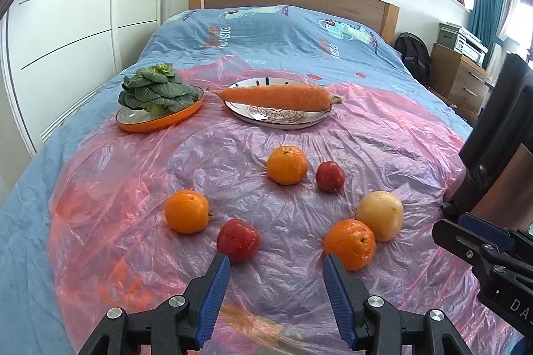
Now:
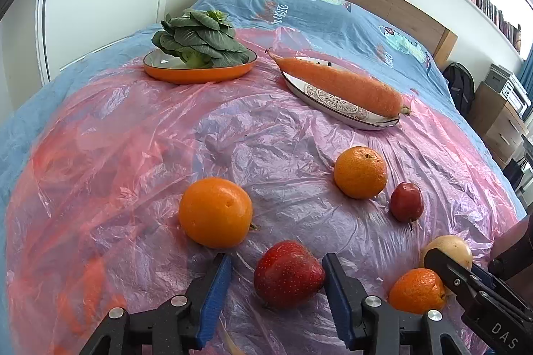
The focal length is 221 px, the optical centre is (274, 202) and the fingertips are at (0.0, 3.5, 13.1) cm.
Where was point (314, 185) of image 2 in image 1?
[252, 183]
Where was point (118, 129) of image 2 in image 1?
[114, 178]
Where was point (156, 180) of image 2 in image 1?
[148, 205]
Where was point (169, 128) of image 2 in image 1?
[149, 170]
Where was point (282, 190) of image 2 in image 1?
[228, 192]
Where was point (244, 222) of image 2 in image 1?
[204, 213]
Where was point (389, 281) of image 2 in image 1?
[321, 236]
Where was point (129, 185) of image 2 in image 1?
[131, 211]
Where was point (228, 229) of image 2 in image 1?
[195, 219]
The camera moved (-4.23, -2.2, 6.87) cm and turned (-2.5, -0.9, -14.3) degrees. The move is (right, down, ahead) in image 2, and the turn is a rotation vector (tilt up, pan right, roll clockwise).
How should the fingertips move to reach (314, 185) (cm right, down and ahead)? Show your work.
Same point in image 1: (252, 183)
Lens distortion: small
Corrected for the turn = (252, 183) rotated by (2.5, 0.9, 14.3) degrees = (262, 169)
Parallax in x = 262 - 314 = -52 px
Pixels from centre = 262 - 274 = -12 px
Depth = (focal length * move right - pixels from centre * move ahead) / parallax = (221 * (-4.23) - (-12) * 6.87) / (-52) = (-934.83 - (-82.44)) / (-52) = -852.39 / (-52) = 16.4 cm
Right of the camera = (x - centre x) * depth / focal length = (314 - 274) * 16.4 / 221 = 3.0 cm
Down from the camera = (y - centre y) * depth / focal length = (185 - 202) * 16.4 / 221 = -1.3 cm
Offset = (right, down, depth) - fingertips = (3.0, -1.3, 16.4) - (0.0, 3.5, 13.1) = (3.0, -4.8, 3.3) cm
Would closing now pinch that exact spot? no
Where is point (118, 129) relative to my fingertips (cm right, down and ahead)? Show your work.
Same point in image 1: (114, 178)
Lens distortion: too large to triangulate
Depth by eye ~ 13.4 cm
Right of the camera ~ -12.1 cm
Down from the camera ~ -5.7 cm
Offset = (right, down, depth) - fingertips = (-12.1, -5.7, 13.4) - (0.0, 3.5, 13.1) = (-12.1, -9.2, 0.3) cm
Would closing now pinch that exact spot? no
